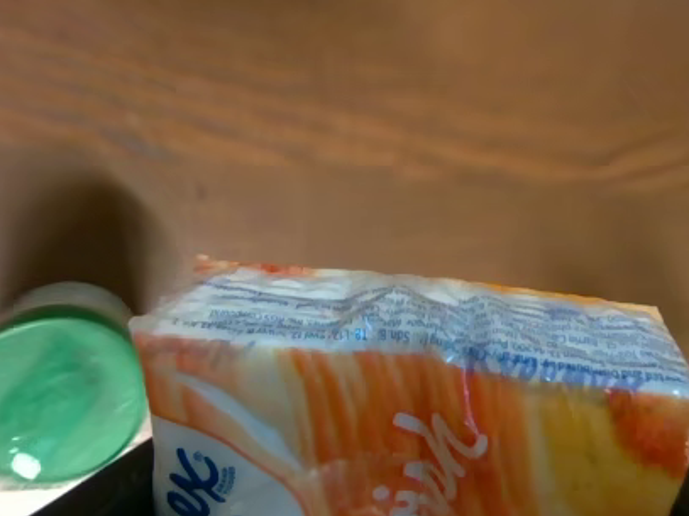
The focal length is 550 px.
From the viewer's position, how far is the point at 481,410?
0.061m

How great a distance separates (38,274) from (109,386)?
99 mm

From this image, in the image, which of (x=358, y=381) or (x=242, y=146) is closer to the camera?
(x=358, y=381)

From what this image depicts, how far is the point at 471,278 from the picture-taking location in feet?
1.285

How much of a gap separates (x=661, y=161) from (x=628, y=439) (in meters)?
0.476

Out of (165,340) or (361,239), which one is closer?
(165,340)

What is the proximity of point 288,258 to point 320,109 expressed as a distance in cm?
9.3

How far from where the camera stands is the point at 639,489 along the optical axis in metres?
0.063

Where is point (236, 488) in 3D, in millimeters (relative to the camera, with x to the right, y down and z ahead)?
(-13, 28, 68)

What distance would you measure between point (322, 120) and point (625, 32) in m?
0.275

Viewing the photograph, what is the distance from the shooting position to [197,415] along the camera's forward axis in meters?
0.066

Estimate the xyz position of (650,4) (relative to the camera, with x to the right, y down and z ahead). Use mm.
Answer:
(256, -213, 433)

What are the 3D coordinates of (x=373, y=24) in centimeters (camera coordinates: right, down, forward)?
(1.9, -14.7, 34.3)

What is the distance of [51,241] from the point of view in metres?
0.292

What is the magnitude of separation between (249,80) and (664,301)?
0.406 metres

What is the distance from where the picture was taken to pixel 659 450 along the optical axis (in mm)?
61

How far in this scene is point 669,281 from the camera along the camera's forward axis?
18.76 inches

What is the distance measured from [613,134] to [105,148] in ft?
1.220

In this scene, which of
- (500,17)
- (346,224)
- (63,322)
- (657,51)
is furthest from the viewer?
(657,51)

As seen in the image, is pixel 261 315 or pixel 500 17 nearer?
pixel 261 315

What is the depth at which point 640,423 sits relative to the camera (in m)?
0.060

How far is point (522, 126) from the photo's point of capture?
0.395m

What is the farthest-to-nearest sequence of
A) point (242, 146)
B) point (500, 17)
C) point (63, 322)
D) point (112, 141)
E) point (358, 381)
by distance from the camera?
1. point (500, 17)
2. point (242, 146)
3. point (112, 141)
4. point (63, 322)
5. point (358, 381)
